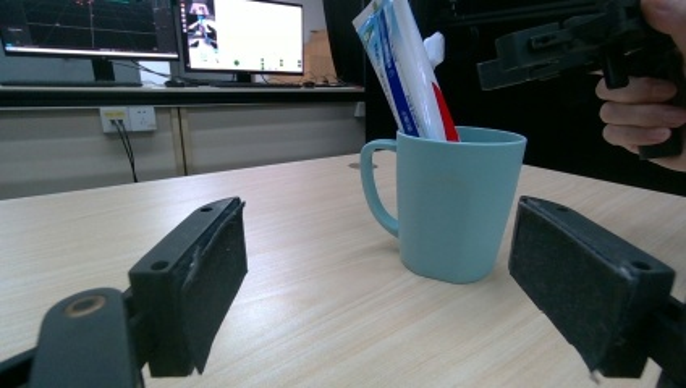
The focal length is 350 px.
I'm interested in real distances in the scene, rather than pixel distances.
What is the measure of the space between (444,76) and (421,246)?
4.811 ft

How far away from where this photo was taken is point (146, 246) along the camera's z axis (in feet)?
0.960

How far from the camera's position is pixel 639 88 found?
242 mm

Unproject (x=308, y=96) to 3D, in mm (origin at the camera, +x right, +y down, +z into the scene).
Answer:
(-131, -367, 1312)

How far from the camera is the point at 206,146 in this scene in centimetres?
148.6

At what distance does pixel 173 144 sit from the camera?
4.590 feet

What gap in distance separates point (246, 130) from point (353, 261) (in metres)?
1.410

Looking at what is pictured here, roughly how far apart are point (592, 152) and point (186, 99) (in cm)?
127.4

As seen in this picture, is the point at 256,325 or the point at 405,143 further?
the point at 405,143

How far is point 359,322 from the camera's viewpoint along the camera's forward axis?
0.208 meters

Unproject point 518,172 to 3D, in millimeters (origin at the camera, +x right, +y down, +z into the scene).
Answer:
(117, -15, 233)

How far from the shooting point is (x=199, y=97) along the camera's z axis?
1096 mm

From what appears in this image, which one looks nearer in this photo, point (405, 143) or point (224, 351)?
point (224, 351)

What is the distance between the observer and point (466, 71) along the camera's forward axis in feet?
4.742

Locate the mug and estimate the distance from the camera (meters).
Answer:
(452, 207), 0.230 meters

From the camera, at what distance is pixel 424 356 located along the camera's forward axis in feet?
0.601

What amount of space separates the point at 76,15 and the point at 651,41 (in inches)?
72.10

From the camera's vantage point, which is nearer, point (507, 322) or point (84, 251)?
point (507, 322)
